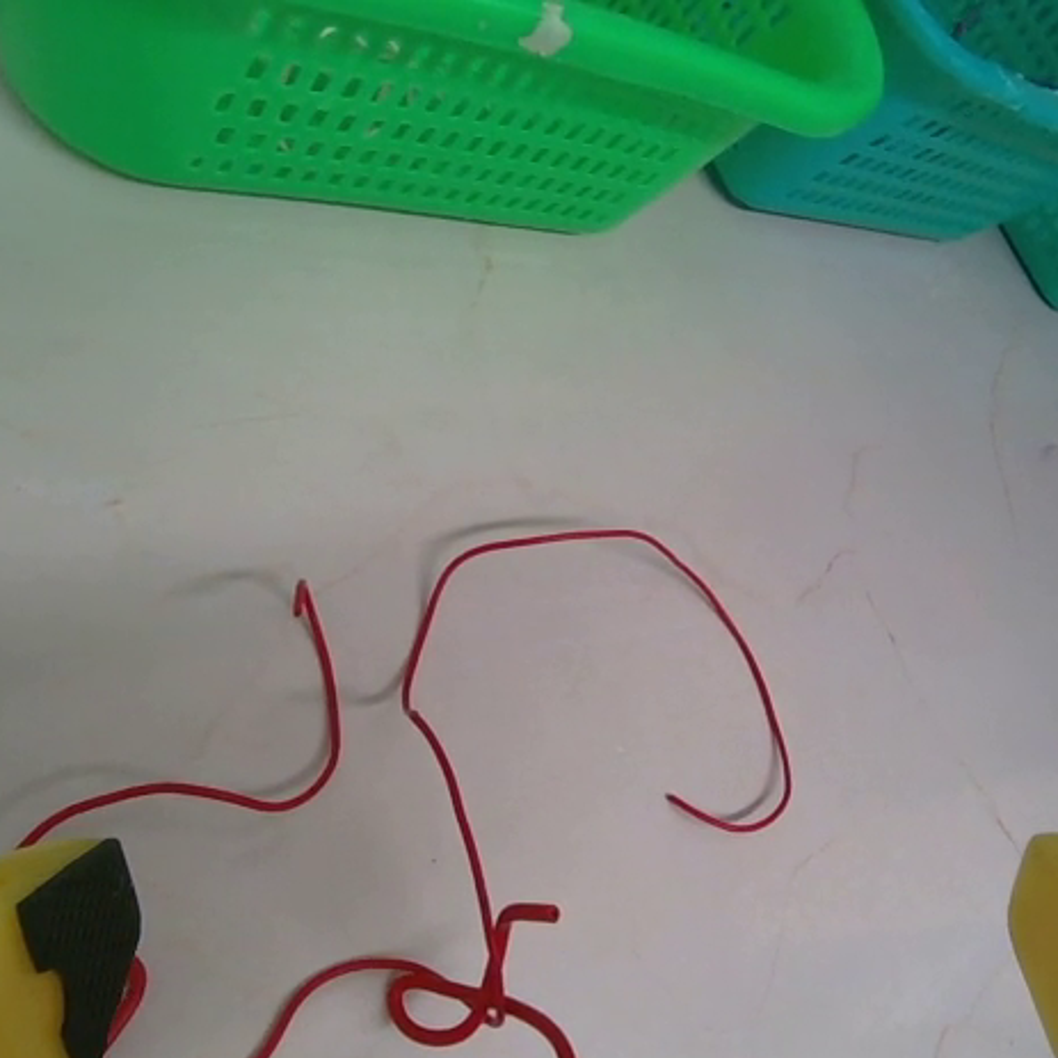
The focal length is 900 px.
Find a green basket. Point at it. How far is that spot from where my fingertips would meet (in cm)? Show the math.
Where the fingertips would meet: at (571, 881), depth ≈ 9.4 cm
Green basket: at (513, 113), depth ≈ 22.7 cm
Forward = object depth − fingertip depth = 22.7 − 9.4 = 13.3 cm
Right of the fingertips ≈ -1.3 cm
Down from the fingertips ≈ -14.5 cm
Distance = √(forward² + right² + down²) = √(13.3² + (-1.3)² + (-14.5)²) = 19.7 cm
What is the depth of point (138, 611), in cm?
18.5
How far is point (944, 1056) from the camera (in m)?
0.25
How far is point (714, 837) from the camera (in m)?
0.24
